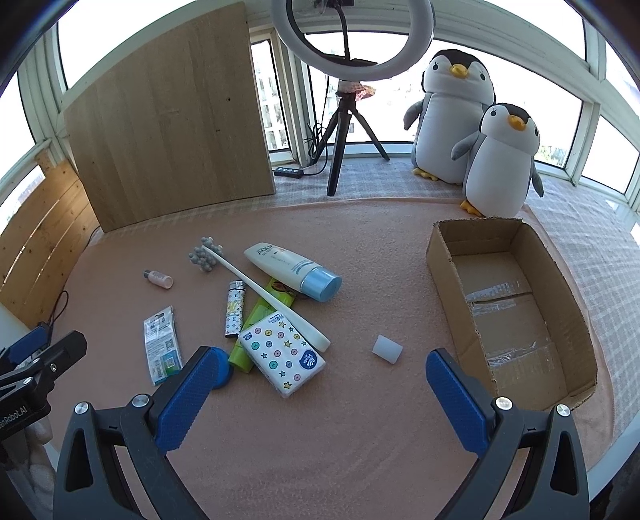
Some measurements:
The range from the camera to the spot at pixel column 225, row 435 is 8.2 in.
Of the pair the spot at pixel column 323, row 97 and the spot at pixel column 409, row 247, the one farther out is the spot at pixel column 323, row 97.
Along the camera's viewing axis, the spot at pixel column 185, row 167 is 16.2 in out.
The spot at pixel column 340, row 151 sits 15.7 in from the camera.
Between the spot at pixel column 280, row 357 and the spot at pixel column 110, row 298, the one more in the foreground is the spot at pixel column 280, row 357.
